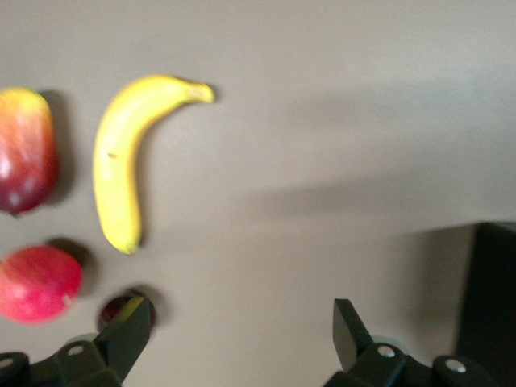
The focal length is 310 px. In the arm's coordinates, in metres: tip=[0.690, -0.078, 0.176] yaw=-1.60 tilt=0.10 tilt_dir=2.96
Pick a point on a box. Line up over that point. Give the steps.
Box: at (492, 306)
Where the gripper would land: (253, 223)
Error right in the image ≈ 0.238 m
Error up in the image ≈ -0.078 m
Image right, in the arm's axes = (cos(yaw), sin(yaw)) = (cos(-1.60), sin(-1.60)) = (-0.029, -1.000)
Image up, in the arm's axes = (-sin(yaw), cos(yaw)) = (1.000, -0.029)
Move = error right × image right + error up × image up = 0.238 × (-0.029, -1.000) + (-0.078) × (1.000, -0.029) = (-0.085, -0.236) m
Goal = tip + move = (0.690, -0.078) + (-0.085, -0.236) = (0.605, -0.314) m
Distance to move = √((-0.085)² + (-0.236)²) = 0.251 m
Lined up already (within 0.02 m)? 0.251 ≥ 0.02, so no
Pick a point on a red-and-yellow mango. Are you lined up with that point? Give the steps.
Red-and-yellow mango: at (25, 149)
Where the gripper would land: (253, 223)
Error right in the image ≈ -0.204 m
Error up in the image ≈ 0.085 m
Image right, in the arm's axes = (cos(yaw), sin(yaw)) = (cos(-1.60), sin(-1.60)) = (-0.029, -1.000)
Image up, in the arm's axes = (-sin(yaw), cos(yaw)) = (1.000, -0.029)
Move = error right × image right + error up × image up = -0.204 × (-0.029, -1.000) + 0.085 × (1.000, -0.029) = (0.091, 0.202) m
Goal = tip + move = (0.690, -0.078) + (0.091, 0.202) = (0.781, 0.124) m
Distance to move = √(0.091² + 0.202²) = 0.222 m
Lined up (within 0.02 m)? 0.222 ≥ 0.02, so no
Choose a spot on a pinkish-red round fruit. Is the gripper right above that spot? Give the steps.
Pinkish-red round fruit: at (36, 282)
Where the gripper would land: (253, 223)
Error right in the image ≈ -0.206 m
Error up in the image ≈ -0.040 m
Image right, in the arm's axes = (cos(yaw), sin(yaw)) = (cos(-1.60), sin(-1.60)) = (-0.029, -1.000)
Image up, in the arm's axes = (-sin(yaw), cos(yaw)) = (1.000, -0.029)
Move = error right × image right + error up × image up = -0.206 × (-0.029, -1.000) + (-0.040) × (1.000, -0.029) = (-0.034, 0.207) m
Goal = tip + move = (0.690, -0.078) + (-0.034, 0.207) = (0.656, 0.129) m
Distance to move = √((-0.034)² + 0.207²) = 0.210 m
Lined up (within 0.02 m)? 0.210 ≥ 0.02, so no
